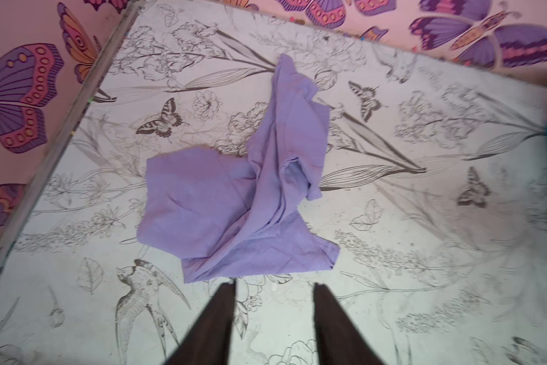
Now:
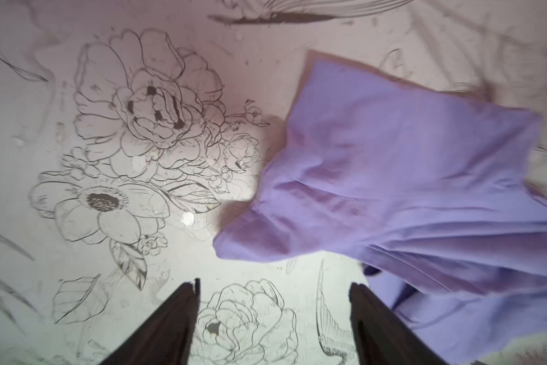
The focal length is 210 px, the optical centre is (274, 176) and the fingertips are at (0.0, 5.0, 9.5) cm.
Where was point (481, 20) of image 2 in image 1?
[410, 186]
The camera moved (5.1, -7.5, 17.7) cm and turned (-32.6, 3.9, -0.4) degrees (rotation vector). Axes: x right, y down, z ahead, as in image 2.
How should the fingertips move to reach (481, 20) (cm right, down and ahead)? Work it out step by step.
Same point in image 1: (410, 186)
Lens distortion: small
With the camera's turn undone = (410, 186) rotated by (32.6, -3.9, 0.4) degrees = (409, 59)
Disparity in x = 409 - 481 = -72 px
Pixels from centre = 409 - 274 = 135 px
Depth = (focal length × move right - pixels from centre × move ahead) / disparity = (210 × 5.1 - 135 × 17.7) / (-72) = (1071 - 2389.5) / (-72) = -1318.5 / (-72) = 18.3 cm
Right of the camera ≈ 18.1 cm
Down from the camera ≈ -12.8 cm
From the fingertips = (right, down, depth) - fingertips = (18.1, -12.8, 18.3) - (0.0, 5.0, 9.5) = (18.1, -17.8, 8.8) cm
Would closing now pinch that exact spot? no
